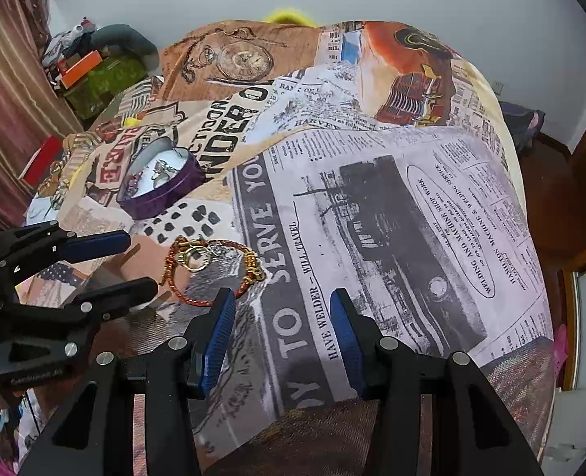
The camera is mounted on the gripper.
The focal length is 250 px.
Which sits further from the lens, the surface at x=195, y=369 or the surface at x=149, y=132? Reply in plain English.
=> Between the surface at x=149, y=132 and the surface at x=195, y=369, the more distant from the lens is the surface at x=149, y=132.
What is the distance between the camera and the surface at x=392, y=127? No need to be exact. Reply in plain English.
=> The camera is separated from the surface at x=392, y=127 by 10 inches.
Distance of the surface at x=466, y=125 relative to the bedspread at x=389, y=208? No need to be exact. Reply in plain English.
=> The segment joining the bedspread at x=389, y=208 and the surface at x=466, y=125 has a length of 10 inches.
which of the surface at x=115, y=295 and the bedspread at x=389, y=208 does the camera see from farther away
Reply in plain English.
=> Of the surface at x=115, y=295 and the bedspread at x=389, y=208, the camera is farther from the bedspread at x=389, y=208.
